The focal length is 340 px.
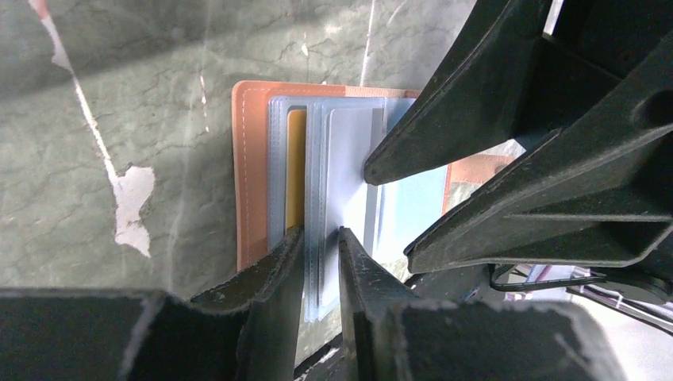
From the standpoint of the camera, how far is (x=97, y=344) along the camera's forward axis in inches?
1.23

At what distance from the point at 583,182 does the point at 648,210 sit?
0.022m

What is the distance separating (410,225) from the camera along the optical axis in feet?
0.715

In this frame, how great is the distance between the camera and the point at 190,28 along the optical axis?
0.115 meters

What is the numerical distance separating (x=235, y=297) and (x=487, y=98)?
0.127 metres

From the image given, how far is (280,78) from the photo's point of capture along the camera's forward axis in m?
0.142

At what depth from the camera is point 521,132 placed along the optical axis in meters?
0.163

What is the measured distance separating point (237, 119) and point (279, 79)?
0.99 inches

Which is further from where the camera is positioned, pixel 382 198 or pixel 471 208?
pixel 382 198

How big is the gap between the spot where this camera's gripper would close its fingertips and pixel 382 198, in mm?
51

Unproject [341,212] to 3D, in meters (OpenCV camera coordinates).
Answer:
(0.003, 0.009, 0.151)

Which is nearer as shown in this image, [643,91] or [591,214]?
[643,91]

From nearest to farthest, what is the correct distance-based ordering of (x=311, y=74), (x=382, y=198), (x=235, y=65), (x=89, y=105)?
(x=89, y=105) < (x=235, y=65) < (x=311, y=74) < (x=382, y=198)

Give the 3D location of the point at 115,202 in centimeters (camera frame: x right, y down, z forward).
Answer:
(-7.3, 0.3, 11.3)

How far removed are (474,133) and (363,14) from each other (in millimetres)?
77

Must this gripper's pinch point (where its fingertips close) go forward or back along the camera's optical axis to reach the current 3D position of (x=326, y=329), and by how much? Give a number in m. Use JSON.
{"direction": "forward", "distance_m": 0.053}

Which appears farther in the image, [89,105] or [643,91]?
[89,105]

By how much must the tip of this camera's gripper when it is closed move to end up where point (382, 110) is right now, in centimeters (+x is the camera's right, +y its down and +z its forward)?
(2.9, -5.8, 2.0)

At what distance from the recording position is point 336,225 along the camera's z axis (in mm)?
150

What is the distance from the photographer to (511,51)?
131mm

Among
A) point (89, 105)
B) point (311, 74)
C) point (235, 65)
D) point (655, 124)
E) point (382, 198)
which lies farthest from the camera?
point (382, 198)

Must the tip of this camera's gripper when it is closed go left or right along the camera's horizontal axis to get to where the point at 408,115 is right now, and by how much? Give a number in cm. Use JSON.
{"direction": "right", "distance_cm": 3.6}

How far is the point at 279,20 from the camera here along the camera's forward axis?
0.443ft

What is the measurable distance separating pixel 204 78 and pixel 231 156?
31mm

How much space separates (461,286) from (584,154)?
247 mm

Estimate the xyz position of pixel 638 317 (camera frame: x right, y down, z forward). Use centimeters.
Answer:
(51.0, 21.1, 57.1)

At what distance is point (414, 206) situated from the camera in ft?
0.708
